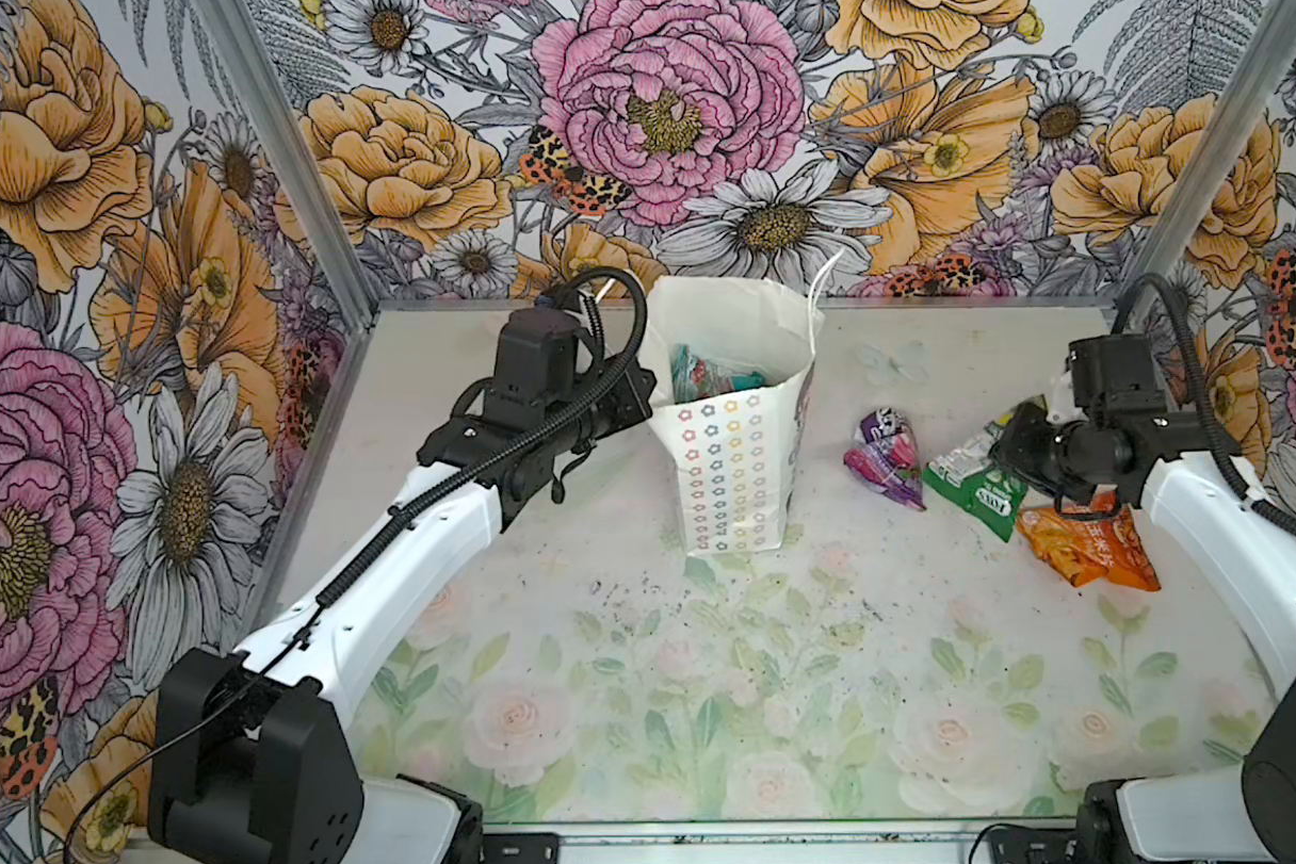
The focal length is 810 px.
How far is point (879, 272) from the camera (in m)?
1.244
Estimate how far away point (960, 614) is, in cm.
92.8
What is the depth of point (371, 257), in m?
1.208
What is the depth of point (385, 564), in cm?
49.6
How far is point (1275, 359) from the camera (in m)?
0.975
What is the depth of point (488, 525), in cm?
56.5
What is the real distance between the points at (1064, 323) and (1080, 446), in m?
0.575
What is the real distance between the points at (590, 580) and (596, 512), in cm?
9.0
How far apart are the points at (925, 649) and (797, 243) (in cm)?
59.0
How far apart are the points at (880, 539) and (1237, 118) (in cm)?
68.5
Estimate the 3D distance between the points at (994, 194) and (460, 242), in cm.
77.0
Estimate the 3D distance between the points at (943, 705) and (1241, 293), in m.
0.653
